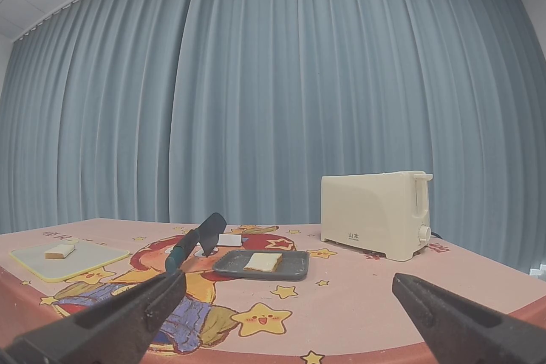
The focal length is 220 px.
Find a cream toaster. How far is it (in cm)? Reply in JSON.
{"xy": [380, 213], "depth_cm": 38.8}
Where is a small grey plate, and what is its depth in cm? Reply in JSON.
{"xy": [292, 268], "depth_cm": 34.4}
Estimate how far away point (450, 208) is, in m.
1.19
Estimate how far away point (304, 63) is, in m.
1.26
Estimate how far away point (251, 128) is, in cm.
126.0
